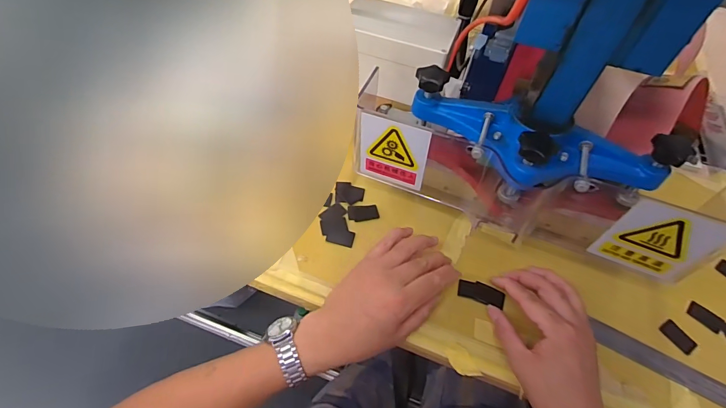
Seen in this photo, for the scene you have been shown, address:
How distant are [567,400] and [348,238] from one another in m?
0.281

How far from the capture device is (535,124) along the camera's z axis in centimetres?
38.7

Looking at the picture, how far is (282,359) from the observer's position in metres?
0.414

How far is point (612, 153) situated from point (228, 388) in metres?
0.469

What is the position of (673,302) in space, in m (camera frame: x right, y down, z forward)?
(0.373, 0.118, 0.488)

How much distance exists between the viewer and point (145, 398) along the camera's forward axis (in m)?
0.408

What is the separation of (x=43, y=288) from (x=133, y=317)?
0.287m

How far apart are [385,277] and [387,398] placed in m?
0.406

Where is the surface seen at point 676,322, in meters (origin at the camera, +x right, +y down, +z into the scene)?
(0.367, 0.138, 0.477)

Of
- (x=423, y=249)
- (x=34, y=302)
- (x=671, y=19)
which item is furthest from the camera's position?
(x=34, y=302)

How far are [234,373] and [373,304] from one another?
16.4cm

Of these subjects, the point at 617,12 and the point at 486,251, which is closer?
the point at 617,12

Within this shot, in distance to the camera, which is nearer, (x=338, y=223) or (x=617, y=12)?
(x=617, y=12)

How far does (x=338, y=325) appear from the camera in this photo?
413mm

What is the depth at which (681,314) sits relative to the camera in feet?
1.582

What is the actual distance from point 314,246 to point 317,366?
14.4cm

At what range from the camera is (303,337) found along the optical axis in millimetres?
422

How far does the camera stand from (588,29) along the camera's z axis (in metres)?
0.309

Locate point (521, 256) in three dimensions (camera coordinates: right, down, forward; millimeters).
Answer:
(208, 69, 522)

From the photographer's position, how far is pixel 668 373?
436mm

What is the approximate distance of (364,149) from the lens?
469mm

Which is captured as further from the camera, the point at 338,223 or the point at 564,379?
the point at 338,223

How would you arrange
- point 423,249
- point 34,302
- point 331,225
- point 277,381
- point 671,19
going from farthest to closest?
1. point 34,302
2. point 331,225
3. point 423,249
4. point 277,381
5. point 671,19
